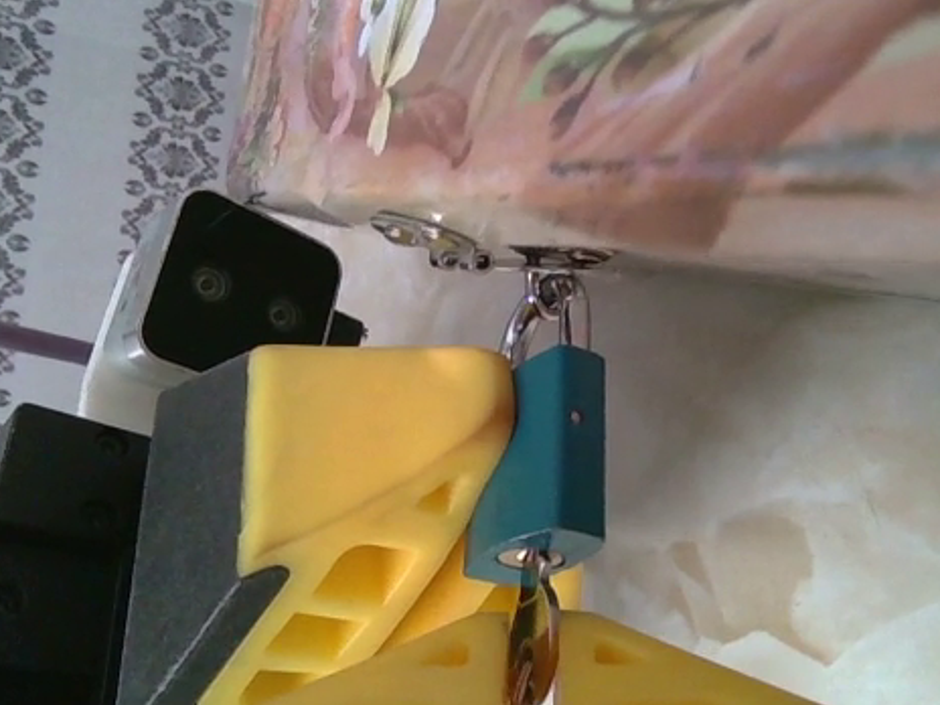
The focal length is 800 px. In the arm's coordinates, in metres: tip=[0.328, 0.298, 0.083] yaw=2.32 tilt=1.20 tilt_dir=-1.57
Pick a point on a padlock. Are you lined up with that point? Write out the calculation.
Padlock: at (554, 442)
Spot straight below the gripper: (923, 621)
Error right in the image ≈ 0.003 m
Error up in the image ≈ 0.024 m
Image right, in the arm's axes = (cos(yaw), sin(yaw)) = (cos(2.32), sin(2.32)) = (-0.681, 0.732)
Image up, in the arm's axes = (-sin(yaw), cos(yaw)) = (-0.732, -0.681)
Move = error right × image right + error up × image up = 0.003 × (-0.681, 0.732) + 0.024 × (-0.732, -0.681) = (-0.020, -0.014) m
New position = tip + move = (0.328, 0.298) + (-0.020, -0.014) = (0.308, 0.284) m
Distance to move = √((-0.020)² + (-0.014)²) = 0.024 m
Lined up (within 0.02 m)? 0.024 ≥ 0.02, so no
